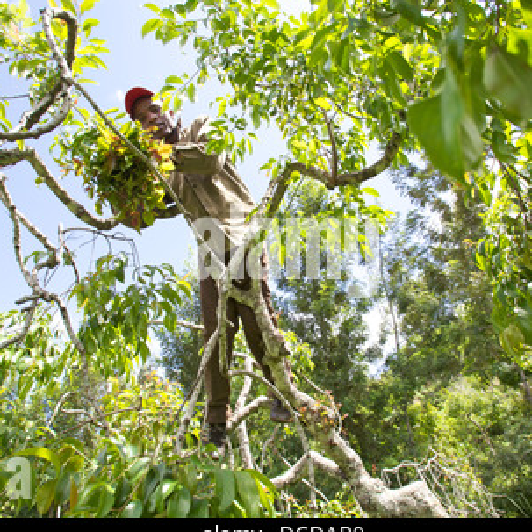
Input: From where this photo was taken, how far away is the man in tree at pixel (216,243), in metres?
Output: It's roughly 2.424 m from the lens.
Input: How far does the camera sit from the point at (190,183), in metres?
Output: Around 2.510 m.
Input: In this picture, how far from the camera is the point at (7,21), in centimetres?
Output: It's roughly 185.7 cm from the lens.
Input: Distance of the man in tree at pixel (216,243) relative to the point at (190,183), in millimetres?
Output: Around 366 mm.
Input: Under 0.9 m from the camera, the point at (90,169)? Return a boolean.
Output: false
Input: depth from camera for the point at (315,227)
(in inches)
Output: 88.4 in, roughly.
